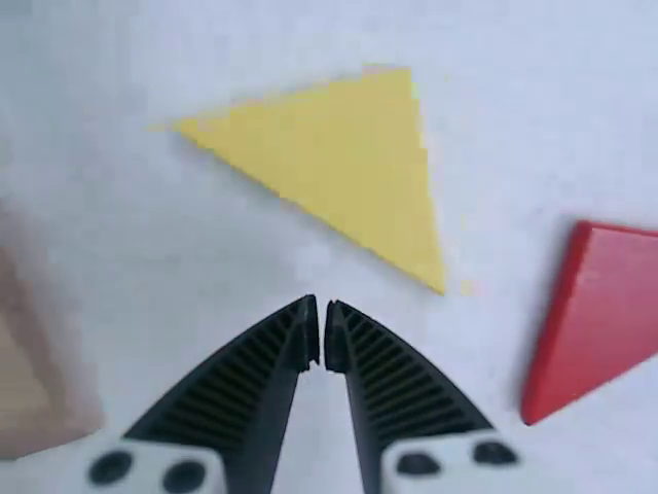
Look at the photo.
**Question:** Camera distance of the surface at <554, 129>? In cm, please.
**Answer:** 13.7 cm

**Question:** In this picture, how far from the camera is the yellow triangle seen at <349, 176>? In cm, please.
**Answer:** 14.1 cm

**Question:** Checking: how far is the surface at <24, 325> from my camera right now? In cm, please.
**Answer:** 14.7 cm

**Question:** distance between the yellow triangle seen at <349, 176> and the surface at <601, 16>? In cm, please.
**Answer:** 8.4 cm

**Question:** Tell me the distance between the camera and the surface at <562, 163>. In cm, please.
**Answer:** 13.9 cm

